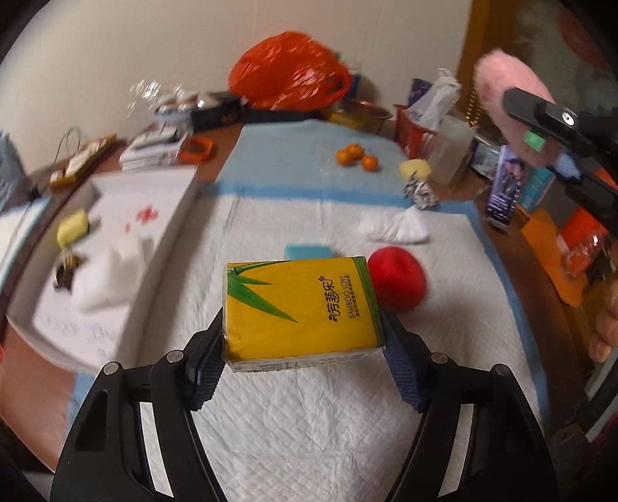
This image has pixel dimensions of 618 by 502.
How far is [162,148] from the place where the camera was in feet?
1.19

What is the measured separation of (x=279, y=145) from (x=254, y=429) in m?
0.49

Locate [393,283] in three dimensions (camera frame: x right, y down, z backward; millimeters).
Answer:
(78, 30, -210)

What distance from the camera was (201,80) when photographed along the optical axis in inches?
22.97

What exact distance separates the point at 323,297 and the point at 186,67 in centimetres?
86.6

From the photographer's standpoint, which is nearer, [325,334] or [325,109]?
[325,334]

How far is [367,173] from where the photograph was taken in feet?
1.40

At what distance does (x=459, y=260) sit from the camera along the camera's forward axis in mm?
300

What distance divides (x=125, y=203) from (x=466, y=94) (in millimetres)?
1002

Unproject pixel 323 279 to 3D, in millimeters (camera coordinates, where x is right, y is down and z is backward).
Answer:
(7, 13, -109)

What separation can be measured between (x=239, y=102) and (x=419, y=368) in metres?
0.67

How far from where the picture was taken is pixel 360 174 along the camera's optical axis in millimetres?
420

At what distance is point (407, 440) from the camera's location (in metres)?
0.15

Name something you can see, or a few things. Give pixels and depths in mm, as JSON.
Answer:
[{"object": "white tray", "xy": [115, 232], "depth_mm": 264}, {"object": "yellow tissue pack", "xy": [299, 309], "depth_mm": 99}, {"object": "red plush ball", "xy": [398, 282], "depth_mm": 210}]

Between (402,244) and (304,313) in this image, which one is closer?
(304,313)

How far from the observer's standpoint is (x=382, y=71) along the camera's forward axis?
1.977 ft

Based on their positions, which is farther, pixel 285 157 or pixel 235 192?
pixel 285 157

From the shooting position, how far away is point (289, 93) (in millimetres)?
471
